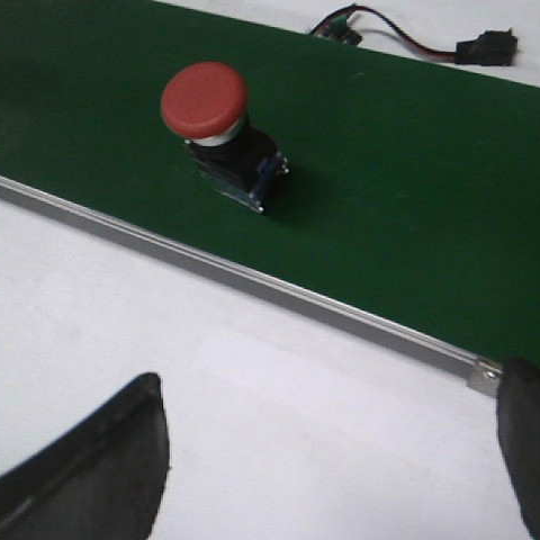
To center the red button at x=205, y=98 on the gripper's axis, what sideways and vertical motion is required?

left by 55 mm; up by 51 mm

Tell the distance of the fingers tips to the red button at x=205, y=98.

165 mm

